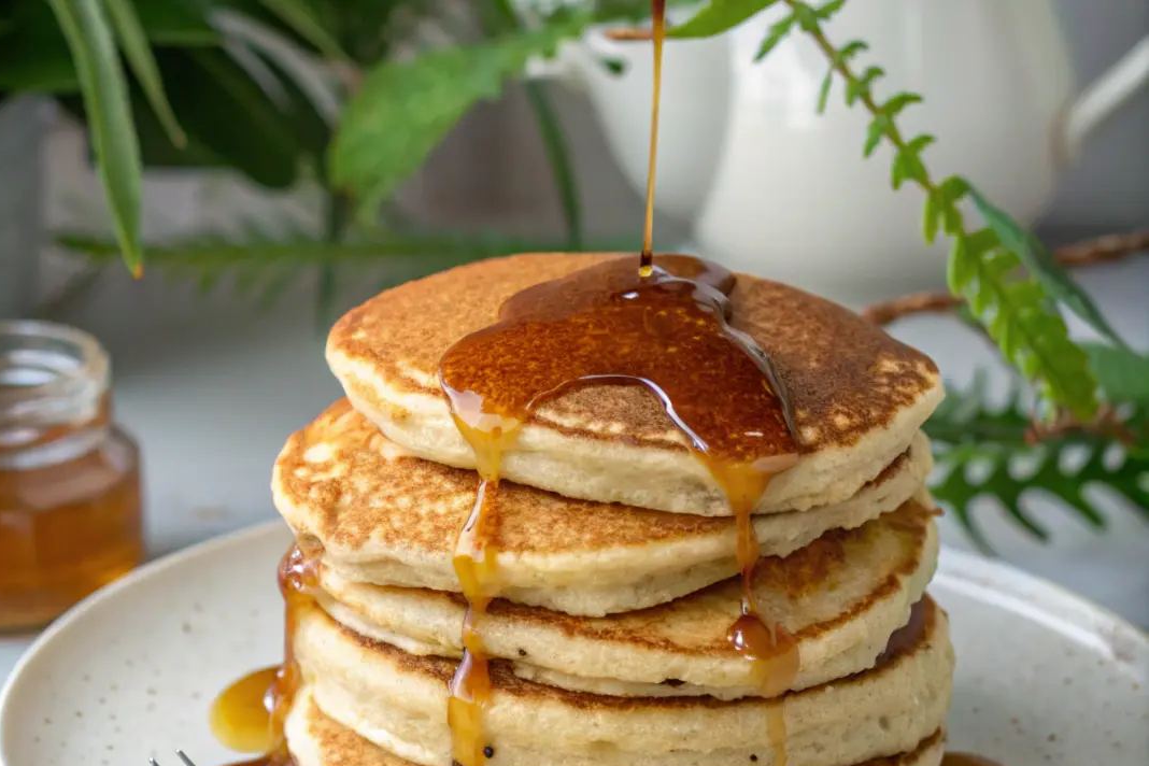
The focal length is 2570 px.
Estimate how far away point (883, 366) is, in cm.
42.6
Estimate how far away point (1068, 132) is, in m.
0.579
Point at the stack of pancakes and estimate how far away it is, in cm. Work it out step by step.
Location: (619, 603)
Endpoints: (302, 543), (948, 643)
Size in pixels = sqrt((948 - 302)^2 + (643 - 543)^2) = 654 px
True size: about 10.5 cm
Distance from the camera = focal length * true size / size in pixels = 2570 * 10.5 / 654 = 41.3 cm
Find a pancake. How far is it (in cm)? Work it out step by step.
Location: (625, 722)
Endpoints: (321, 708), (942, 722)
Size in pixels = sqrt((942 - 321)^2 + (722 - 708)^2) = 621 px
True size: about 10.0 cm
Distance from the camera = focal length * true size / size in pixels = 2570 * 10.0 / 621 = 41.4 cm
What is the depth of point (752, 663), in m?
0.400
